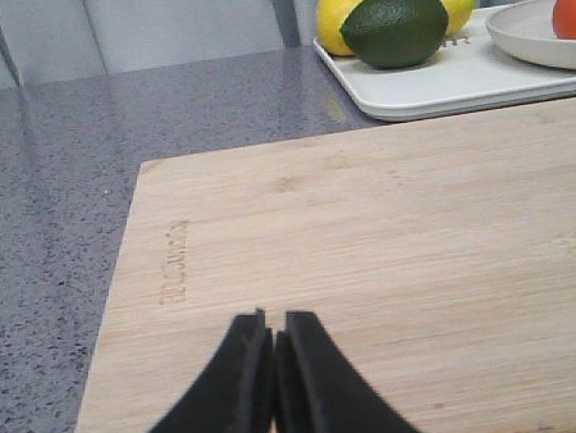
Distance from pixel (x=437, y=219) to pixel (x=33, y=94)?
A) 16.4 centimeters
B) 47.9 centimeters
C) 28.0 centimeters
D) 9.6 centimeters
B
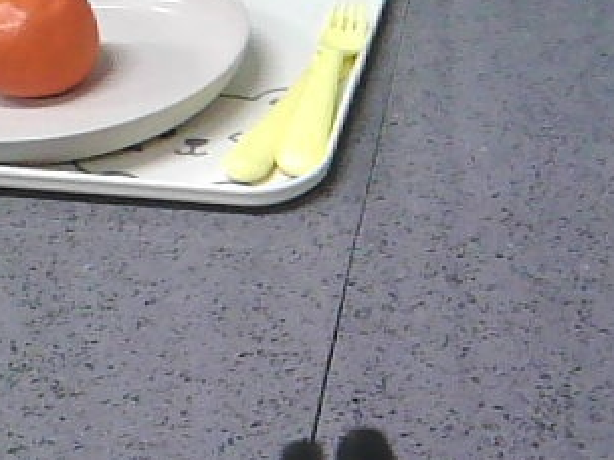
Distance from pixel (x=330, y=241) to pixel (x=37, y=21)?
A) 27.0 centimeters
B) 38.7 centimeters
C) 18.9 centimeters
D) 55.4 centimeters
C
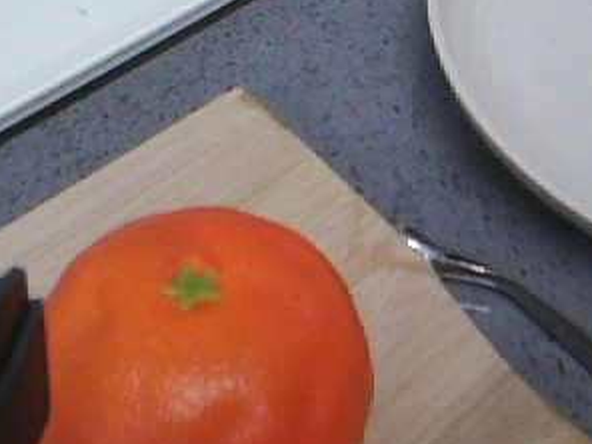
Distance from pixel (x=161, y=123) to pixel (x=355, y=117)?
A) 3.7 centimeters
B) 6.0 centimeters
B
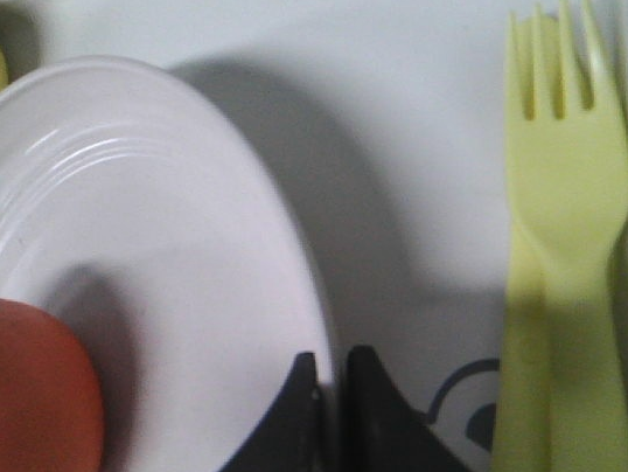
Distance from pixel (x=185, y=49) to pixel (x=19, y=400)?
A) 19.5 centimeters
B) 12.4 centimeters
B
